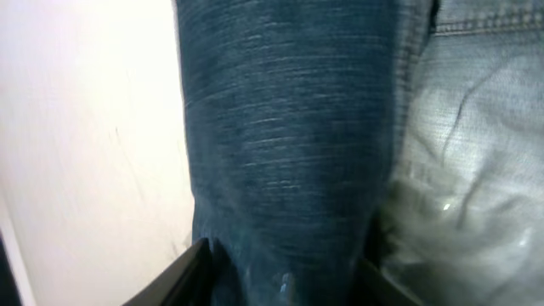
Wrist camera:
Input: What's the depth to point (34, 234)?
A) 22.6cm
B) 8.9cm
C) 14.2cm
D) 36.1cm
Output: D)
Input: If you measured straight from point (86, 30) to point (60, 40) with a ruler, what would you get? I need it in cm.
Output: 3.1cm
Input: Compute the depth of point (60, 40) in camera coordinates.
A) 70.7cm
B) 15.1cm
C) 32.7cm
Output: C)
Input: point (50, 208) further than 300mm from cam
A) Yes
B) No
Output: A)
